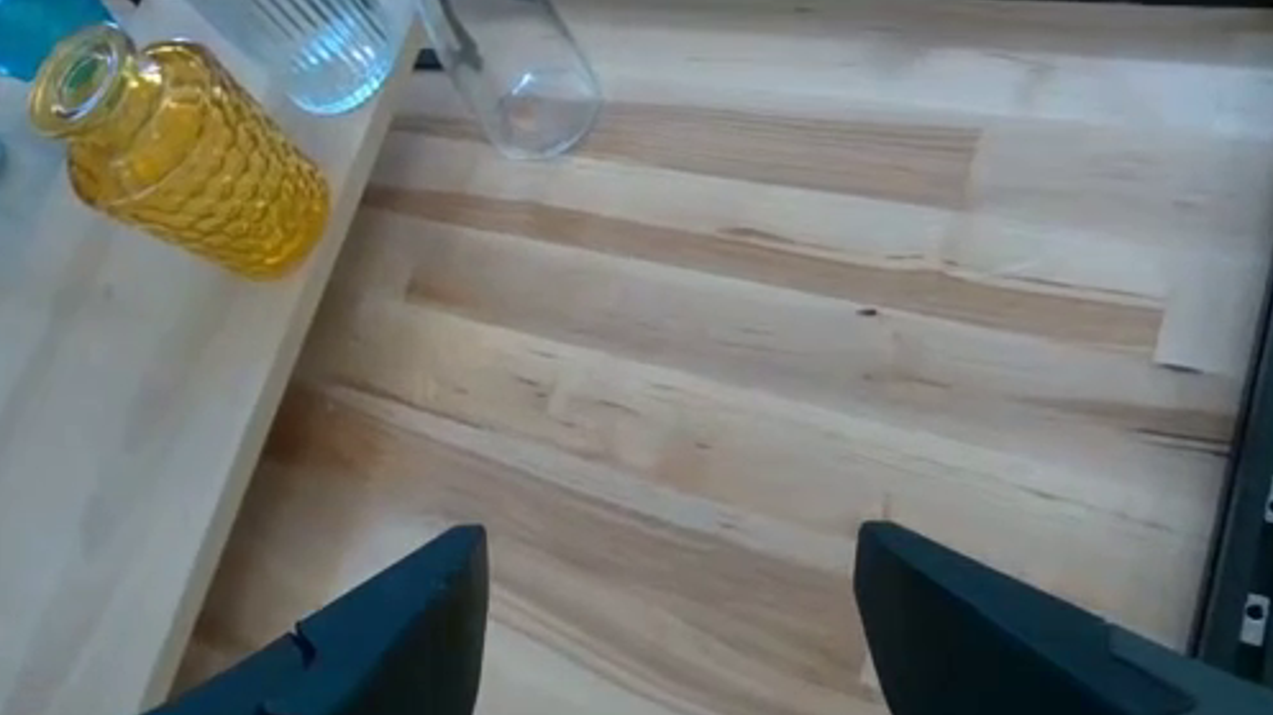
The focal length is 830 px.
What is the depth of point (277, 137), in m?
0.34
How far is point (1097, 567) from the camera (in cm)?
27.0
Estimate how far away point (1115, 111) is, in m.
0.31
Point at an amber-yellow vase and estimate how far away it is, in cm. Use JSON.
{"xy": [188, 167], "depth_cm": 29.8}
